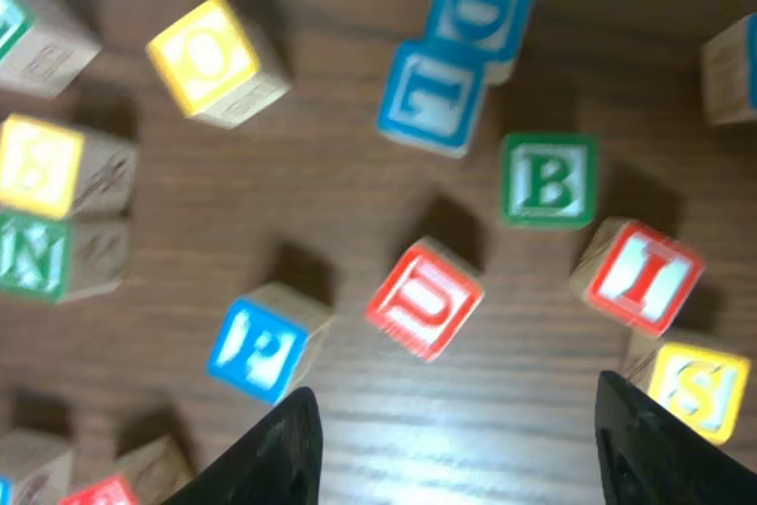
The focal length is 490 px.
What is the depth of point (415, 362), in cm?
20.1
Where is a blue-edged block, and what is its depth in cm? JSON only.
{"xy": [434, 95], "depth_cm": 16.0}
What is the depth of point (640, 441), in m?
0.07
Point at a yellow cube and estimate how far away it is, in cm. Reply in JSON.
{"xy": [63, 172], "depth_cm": 17.3}
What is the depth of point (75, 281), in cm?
18.1
